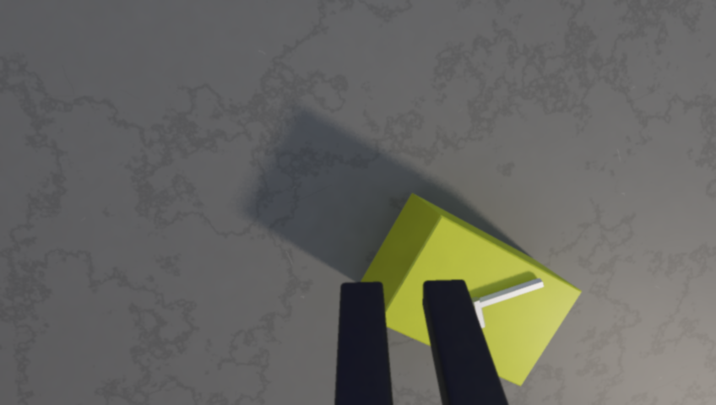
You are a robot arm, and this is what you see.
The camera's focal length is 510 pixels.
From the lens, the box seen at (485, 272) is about twenty-five centimetres away.
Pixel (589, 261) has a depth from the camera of thirty-two centimetres.
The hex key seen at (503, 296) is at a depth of twenty-five centimetres.
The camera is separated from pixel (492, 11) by twenty-seven centimetres.
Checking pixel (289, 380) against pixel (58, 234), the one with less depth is pixel (58, 234).
